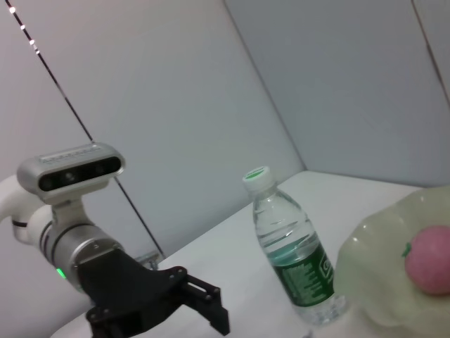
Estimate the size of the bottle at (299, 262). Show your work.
Real size ~ 18.0 cm
Endpoints: (254, 170), (329, 322)
Size in pixels = sqrt((329 - 254)**2 + (322 - 170)**2) = 169 px
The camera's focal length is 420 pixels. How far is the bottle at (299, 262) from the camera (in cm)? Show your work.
Distance from the camera = focal length * real size / size in pixels = 420 * 18.0 / 169 = 44.7 cm
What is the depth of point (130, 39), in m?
0.792
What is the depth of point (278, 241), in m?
0.435
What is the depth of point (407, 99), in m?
0.559
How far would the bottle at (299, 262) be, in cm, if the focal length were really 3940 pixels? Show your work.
Distance from the camera = focal length * real size / size in pixels = 3940 * 18.0 / 169 = 419.6 cm
